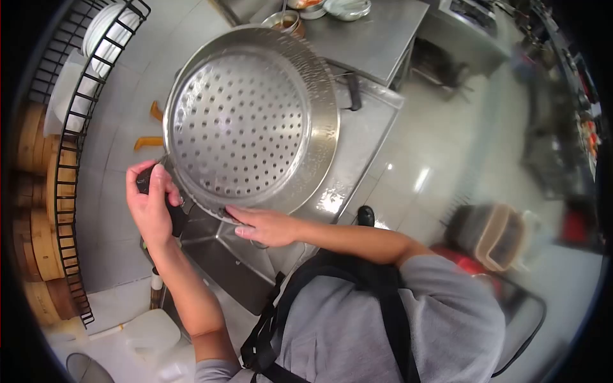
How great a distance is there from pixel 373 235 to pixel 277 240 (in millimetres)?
176

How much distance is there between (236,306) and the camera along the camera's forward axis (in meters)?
0.606

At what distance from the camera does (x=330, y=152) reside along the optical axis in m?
0.522

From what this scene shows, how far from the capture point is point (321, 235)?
351mm

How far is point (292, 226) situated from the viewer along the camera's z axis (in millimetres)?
350

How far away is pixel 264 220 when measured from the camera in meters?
0.346

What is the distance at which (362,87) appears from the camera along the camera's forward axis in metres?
0.543

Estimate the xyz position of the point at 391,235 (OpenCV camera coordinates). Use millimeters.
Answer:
(154, 87, 345)

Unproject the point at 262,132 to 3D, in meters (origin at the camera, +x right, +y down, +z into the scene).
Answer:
(-0.121, -0.142, 0.474)

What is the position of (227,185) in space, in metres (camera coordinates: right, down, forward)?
(-0.199, -0.008, 0.442)

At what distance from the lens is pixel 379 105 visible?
1.773 feet

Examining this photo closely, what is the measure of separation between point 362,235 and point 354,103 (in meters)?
0.336

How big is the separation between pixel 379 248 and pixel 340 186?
25.4cm

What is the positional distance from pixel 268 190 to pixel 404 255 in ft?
1.244

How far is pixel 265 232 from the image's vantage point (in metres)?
0.335

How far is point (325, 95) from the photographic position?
1.578 ft

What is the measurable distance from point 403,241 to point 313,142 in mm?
369
